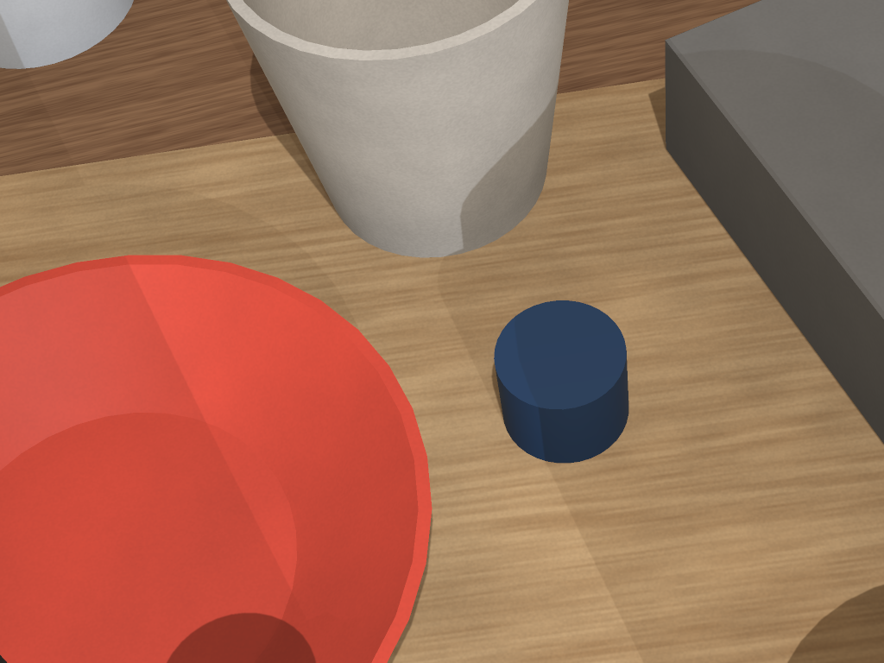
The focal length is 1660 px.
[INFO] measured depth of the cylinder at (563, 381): 37.6 centimeters
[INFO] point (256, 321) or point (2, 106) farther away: Point (2, 106)
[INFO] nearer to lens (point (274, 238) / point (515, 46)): Point (515, 46)
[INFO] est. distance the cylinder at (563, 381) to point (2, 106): 20.4 centimeters
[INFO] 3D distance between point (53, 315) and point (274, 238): 6.4 centimeters
